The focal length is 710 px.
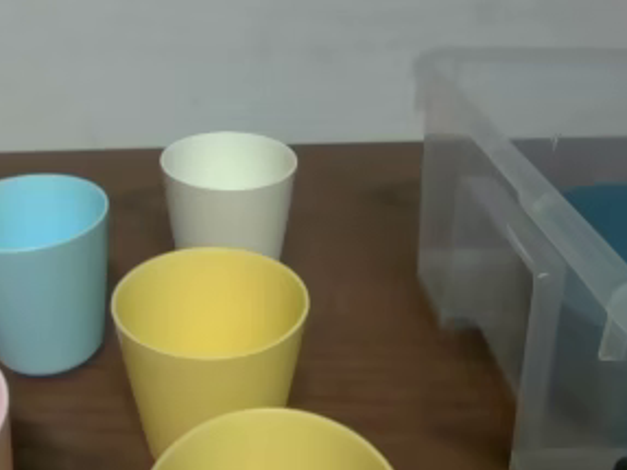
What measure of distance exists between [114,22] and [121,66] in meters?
0.035

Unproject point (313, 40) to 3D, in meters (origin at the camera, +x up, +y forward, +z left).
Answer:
(0.154, 0.569, 0.002)

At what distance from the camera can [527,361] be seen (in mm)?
276

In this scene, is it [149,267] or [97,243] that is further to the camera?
[97,243]

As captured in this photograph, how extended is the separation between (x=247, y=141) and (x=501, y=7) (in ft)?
0.936

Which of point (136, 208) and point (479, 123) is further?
point (136, 208)

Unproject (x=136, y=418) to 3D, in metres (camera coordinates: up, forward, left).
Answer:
(-0.087, 0.328, 0.084)

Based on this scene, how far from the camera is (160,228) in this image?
1.572ft

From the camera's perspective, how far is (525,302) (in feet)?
0.976

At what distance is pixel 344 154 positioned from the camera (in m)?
0.610

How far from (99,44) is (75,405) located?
0.315 m

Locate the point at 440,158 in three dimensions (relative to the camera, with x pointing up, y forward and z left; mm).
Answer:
(39, 376, -64)

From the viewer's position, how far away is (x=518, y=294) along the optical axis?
0.307 metres

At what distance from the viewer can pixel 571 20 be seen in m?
0.599

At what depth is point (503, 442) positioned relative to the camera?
13.24 inches

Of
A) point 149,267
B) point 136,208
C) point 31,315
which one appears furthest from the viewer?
point 136,208

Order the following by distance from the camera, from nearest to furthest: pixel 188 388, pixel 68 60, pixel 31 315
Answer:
pixel 188 388 < pixel 31 315 < pixel 68 60

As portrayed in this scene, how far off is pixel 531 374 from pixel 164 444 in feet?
0.484

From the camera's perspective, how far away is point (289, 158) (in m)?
0.391

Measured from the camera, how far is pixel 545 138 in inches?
16.80

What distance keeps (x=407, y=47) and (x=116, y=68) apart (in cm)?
23.4

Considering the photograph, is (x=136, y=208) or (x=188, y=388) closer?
(x=188, y=388)

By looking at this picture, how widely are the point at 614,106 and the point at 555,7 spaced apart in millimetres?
201
